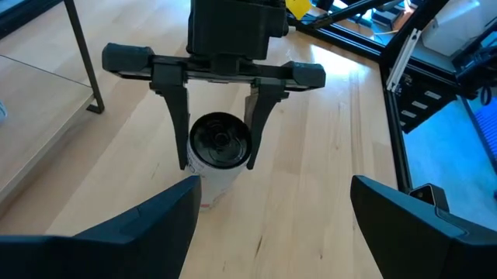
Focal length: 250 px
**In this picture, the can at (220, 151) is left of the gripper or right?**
left

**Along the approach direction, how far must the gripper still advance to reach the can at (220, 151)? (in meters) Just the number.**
0.103

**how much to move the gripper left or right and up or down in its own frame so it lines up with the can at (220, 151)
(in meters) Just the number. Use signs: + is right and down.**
[-0.037, 0.026]

